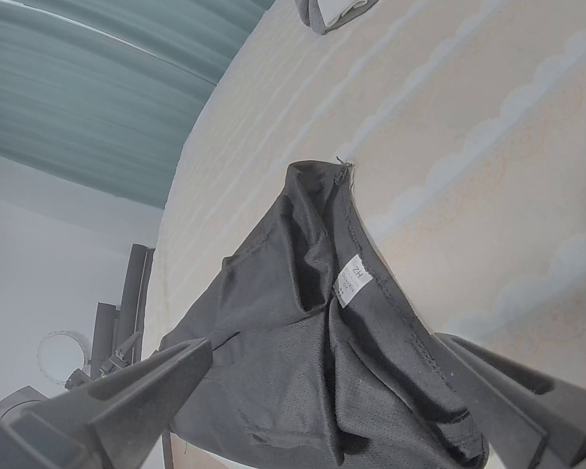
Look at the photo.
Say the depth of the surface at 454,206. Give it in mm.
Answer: About 109 millimeters from the camera.
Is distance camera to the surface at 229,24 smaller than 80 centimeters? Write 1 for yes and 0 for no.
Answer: 0
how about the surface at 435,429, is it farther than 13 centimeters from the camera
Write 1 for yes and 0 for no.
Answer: 0
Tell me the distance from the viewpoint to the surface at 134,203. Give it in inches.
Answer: Maybe 93.1 inches.
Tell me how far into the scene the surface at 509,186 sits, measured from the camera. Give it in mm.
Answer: Close to 87 millimeters.
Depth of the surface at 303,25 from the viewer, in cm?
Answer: Its depth is about 36.7 centimeters.
